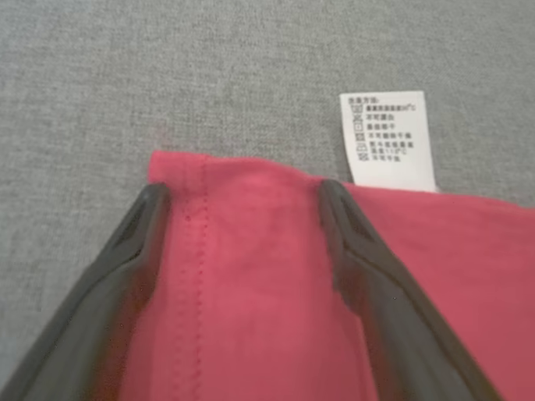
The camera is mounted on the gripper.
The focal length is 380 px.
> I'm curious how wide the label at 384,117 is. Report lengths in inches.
1.0 in
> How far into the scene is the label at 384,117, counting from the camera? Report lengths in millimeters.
116 mm
